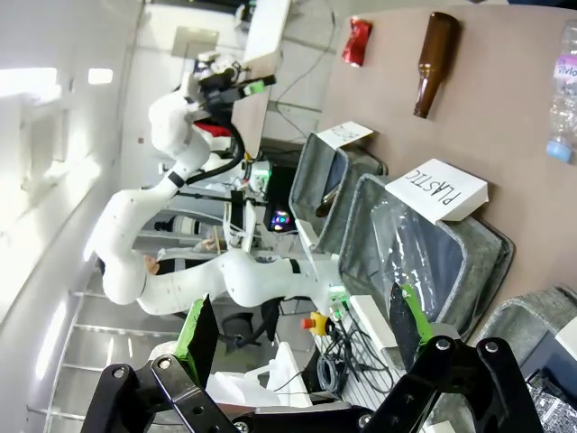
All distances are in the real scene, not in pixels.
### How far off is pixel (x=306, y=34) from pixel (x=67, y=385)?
373.9 cm or so.

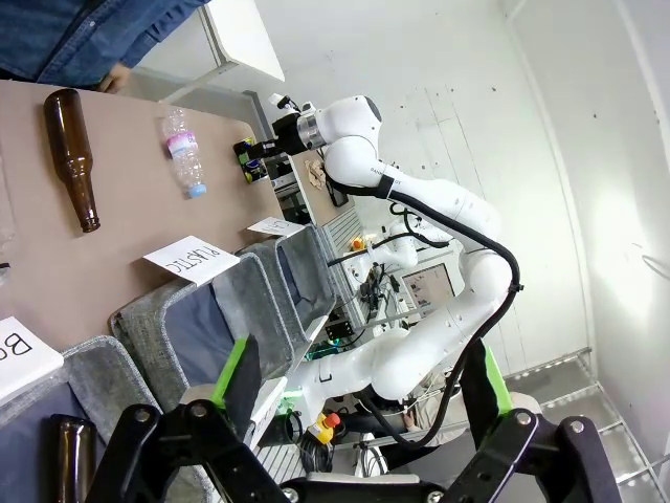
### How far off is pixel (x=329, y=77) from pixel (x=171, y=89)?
159.2 cm or so.

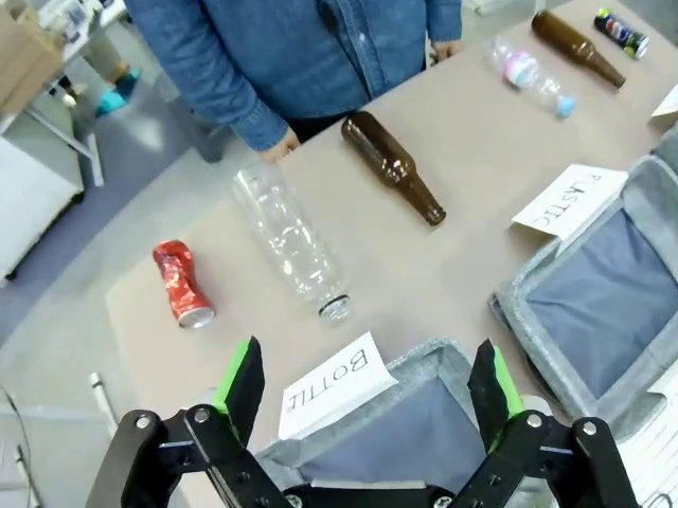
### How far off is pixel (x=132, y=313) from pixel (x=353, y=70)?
53.0 cm or so.

